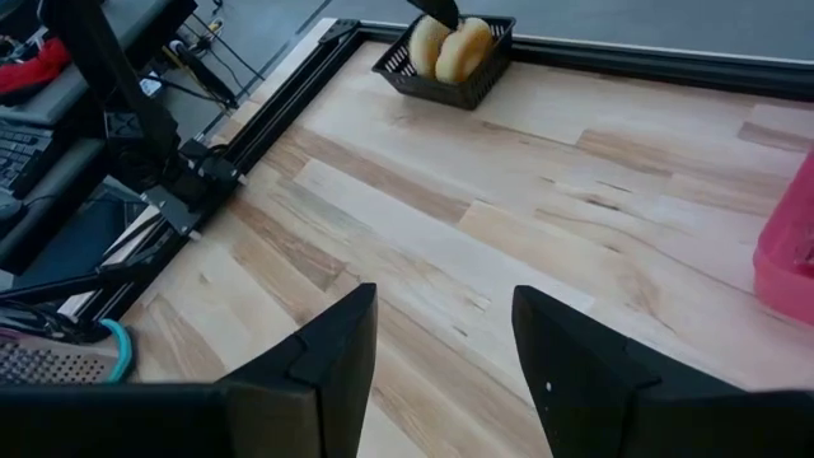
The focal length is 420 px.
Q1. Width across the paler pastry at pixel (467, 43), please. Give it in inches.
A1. approximately 1.9 in

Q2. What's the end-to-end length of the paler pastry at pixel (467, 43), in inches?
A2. approximately 3.2 in

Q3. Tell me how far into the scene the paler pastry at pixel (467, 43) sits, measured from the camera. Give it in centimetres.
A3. approximately 46.7 cm

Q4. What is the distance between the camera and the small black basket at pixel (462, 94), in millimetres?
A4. approximately 480 mm

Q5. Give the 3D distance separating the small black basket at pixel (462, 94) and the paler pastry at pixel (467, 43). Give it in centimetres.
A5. approximately 5.5 cm

